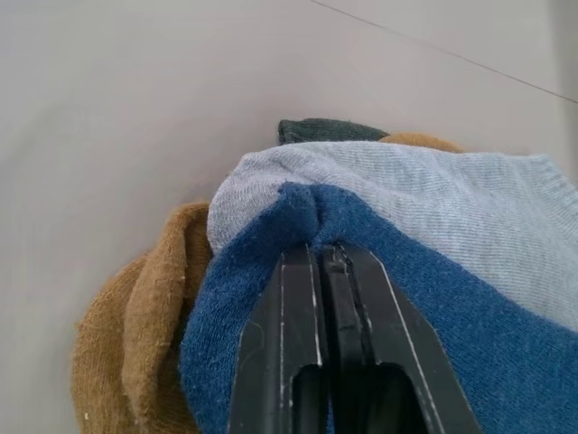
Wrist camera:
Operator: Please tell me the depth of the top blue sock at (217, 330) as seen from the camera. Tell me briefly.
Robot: The z-distance from the camera to the top blue sock at (217, 330) is 8.4 cm.
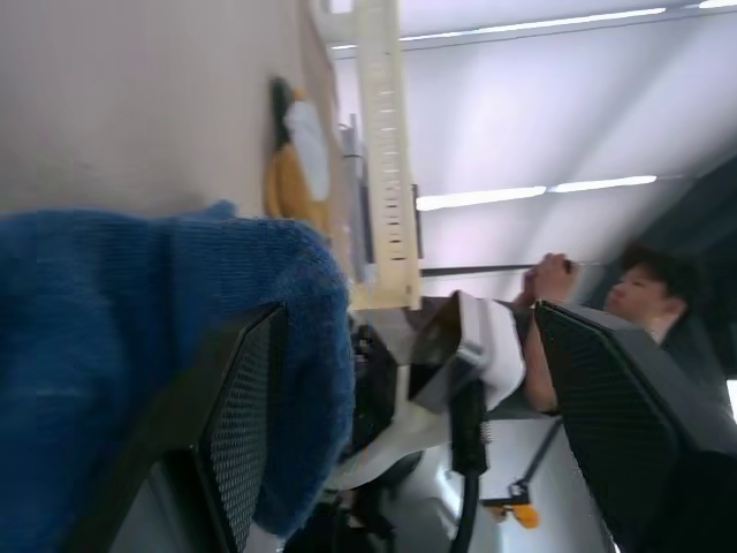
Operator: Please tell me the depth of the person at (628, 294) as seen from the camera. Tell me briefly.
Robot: The z-distance from the camera to the person at (628, 294) is 95.4 cm.
